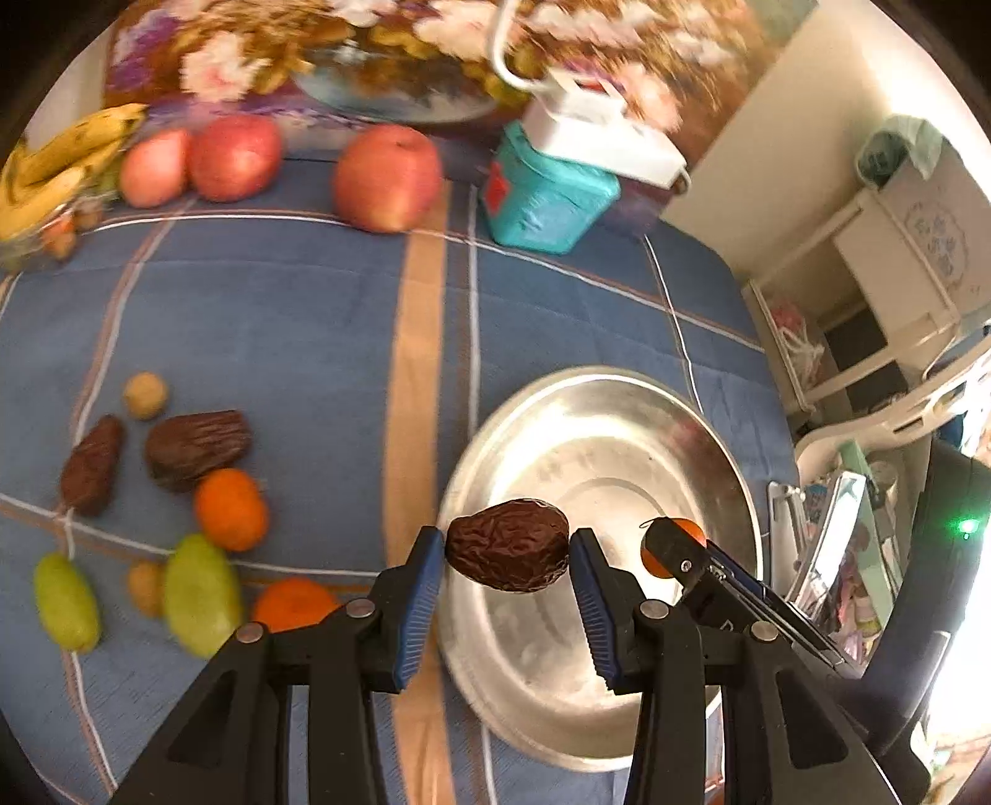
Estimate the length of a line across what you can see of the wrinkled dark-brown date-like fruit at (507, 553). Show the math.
Real span ≈ 3.0 cm
Endpoints: (507, 502), (507, 591)
Span in pixels = 591 - 502 = 89 px
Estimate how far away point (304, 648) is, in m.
0.067
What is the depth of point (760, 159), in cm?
27.7
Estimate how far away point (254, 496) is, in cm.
12.7
